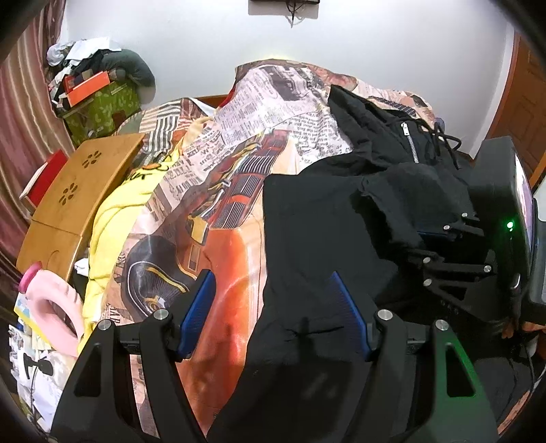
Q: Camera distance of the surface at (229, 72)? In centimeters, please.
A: 109.6
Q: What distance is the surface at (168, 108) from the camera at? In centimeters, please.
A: 70.3
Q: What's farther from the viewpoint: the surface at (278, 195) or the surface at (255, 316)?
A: surface at (278, 195)
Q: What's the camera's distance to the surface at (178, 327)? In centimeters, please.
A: 6.7
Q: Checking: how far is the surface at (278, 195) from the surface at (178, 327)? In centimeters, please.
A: 25.7
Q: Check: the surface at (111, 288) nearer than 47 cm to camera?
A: yes
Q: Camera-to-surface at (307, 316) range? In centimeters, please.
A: 19.7
